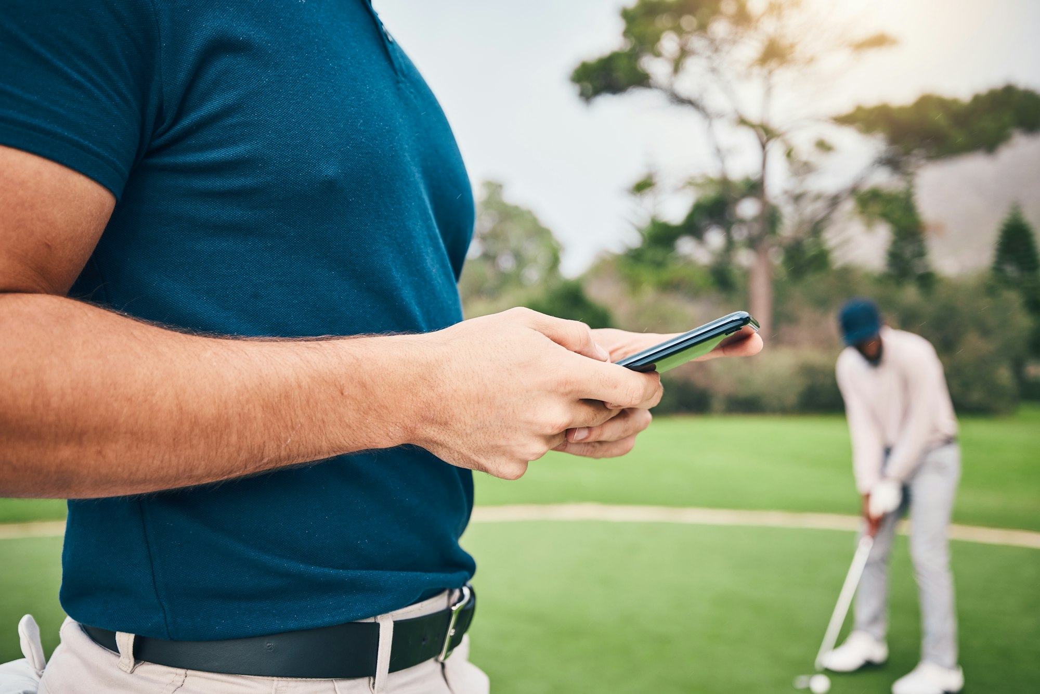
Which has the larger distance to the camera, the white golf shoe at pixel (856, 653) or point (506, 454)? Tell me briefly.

Looks like the white golf shoe at pixel (856, 653).

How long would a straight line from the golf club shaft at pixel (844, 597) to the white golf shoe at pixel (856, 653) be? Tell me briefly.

I get 0.26 m.

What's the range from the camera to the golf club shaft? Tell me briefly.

About 3.68 m.

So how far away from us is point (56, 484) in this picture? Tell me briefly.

It's 1.23 m away.

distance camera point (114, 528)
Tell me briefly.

Roughly 1.35 m.

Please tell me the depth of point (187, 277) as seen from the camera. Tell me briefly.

Close to 1.33 m.

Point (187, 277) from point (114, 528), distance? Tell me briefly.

Looks like 0.40 m.

